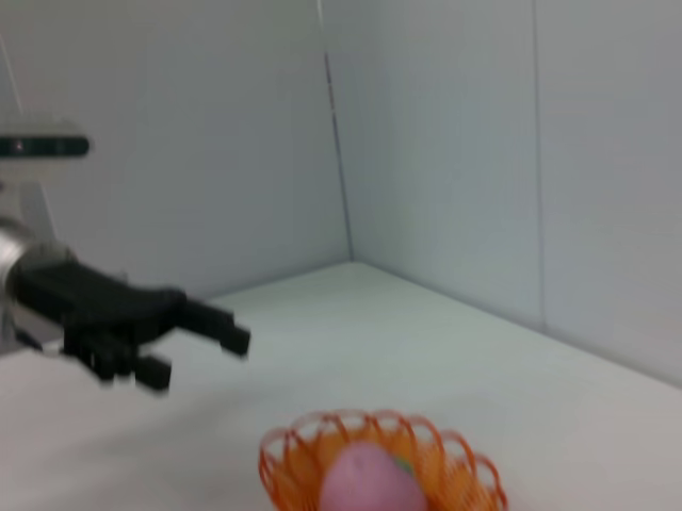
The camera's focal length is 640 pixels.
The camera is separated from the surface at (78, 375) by 28.2 inches.
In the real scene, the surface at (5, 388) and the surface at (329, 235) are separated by 18.5 inches, point to point.
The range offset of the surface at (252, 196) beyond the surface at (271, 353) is 8.8 inches.
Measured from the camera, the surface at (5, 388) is 27.9 inches away.
